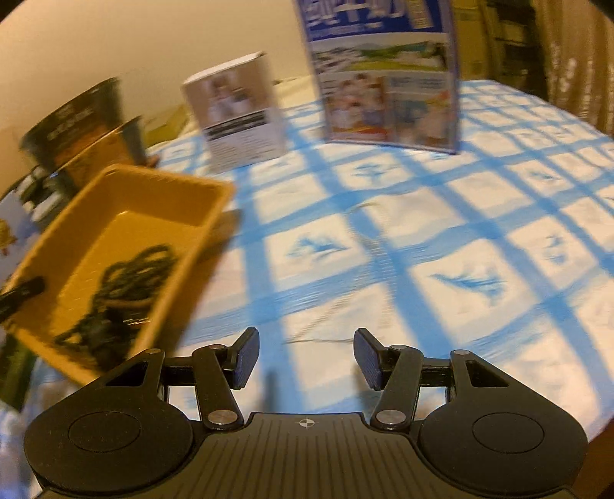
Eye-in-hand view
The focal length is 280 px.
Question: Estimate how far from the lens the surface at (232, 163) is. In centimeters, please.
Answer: 47.7

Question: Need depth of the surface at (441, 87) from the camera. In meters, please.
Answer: 0.305

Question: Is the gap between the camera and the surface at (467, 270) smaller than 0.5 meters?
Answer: yep

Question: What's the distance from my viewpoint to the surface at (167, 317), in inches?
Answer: 10.5

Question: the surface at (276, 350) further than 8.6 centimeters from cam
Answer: yep

